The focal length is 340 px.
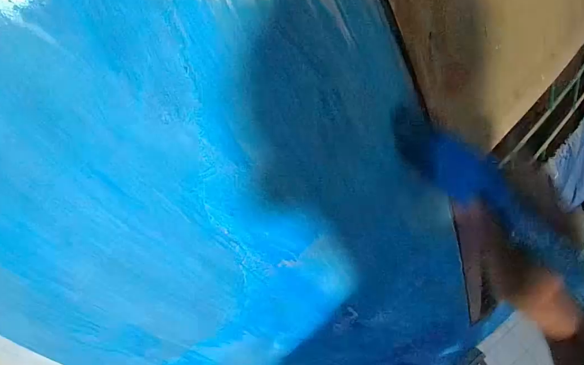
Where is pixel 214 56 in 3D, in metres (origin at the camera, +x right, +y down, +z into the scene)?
(-0.050, -0.082, 0.207)

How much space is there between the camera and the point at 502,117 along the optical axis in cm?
38.4

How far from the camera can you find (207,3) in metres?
0.184

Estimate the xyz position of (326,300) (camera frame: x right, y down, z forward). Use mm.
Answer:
(50, 168, 468)

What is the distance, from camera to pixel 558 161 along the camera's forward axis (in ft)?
1.899

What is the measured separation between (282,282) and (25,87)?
1.074 feet

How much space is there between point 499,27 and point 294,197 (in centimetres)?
28.9

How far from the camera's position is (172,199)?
259mm

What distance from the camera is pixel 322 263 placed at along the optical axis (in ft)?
1.321

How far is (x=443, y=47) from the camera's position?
0.278 m

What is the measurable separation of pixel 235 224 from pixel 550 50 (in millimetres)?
476

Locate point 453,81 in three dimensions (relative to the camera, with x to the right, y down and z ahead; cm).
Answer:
(16.3, -10.1, 30.8)

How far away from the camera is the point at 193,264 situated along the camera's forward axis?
0.308 meters

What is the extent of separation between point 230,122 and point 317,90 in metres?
0.071

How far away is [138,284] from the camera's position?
29.1cm

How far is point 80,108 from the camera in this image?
0.185m
